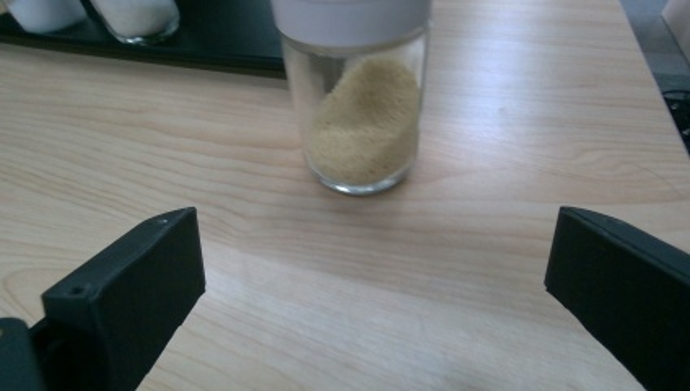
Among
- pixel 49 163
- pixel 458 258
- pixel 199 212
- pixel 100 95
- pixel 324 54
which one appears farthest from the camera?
pixel 100 95

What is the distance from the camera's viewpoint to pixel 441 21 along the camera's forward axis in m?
0.314

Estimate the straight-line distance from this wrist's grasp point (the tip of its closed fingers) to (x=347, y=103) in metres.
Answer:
0.052

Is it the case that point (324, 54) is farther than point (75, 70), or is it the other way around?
point (75, 70)

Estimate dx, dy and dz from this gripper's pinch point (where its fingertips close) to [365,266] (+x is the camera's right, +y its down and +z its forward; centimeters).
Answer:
(0.0, 2.5, 4.4)

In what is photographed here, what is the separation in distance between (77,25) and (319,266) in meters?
0.366

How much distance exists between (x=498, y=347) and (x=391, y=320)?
0.132 ft

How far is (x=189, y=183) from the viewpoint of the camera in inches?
7.87

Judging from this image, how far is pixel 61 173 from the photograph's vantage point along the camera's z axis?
0.214 m

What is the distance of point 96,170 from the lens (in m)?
0.214

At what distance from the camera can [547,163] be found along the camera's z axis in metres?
0.189

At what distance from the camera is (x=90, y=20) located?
0.348 metres

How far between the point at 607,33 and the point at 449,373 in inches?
11.79

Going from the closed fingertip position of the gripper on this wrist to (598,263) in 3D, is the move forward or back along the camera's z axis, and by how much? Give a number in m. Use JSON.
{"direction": "back", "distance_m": 0.036}

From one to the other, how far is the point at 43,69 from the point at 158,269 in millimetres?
354

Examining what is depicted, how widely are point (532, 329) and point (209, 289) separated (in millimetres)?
132

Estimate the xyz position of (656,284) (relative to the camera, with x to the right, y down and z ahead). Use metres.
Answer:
(0.057, 0.016, 0.064)

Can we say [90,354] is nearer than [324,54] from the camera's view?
Yes

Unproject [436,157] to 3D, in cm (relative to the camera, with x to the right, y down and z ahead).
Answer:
(5.2, -2.1, 19.9)

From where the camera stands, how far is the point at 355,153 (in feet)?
0.523

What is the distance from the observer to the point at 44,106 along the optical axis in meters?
0.267

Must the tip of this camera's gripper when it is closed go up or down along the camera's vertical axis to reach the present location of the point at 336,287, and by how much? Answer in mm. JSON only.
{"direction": "down", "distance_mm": 33}

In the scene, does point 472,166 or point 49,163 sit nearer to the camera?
point 472,166

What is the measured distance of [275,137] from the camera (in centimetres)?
22.2

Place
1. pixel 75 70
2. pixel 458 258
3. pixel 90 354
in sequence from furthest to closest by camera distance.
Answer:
pixel 75 70, pixel 458 258, pixel 90 354

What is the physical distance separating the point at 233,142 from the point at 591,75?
0.805ft

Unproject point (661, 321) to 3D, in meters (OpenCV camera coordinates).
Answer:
(0.057, 0.023, 0.063)
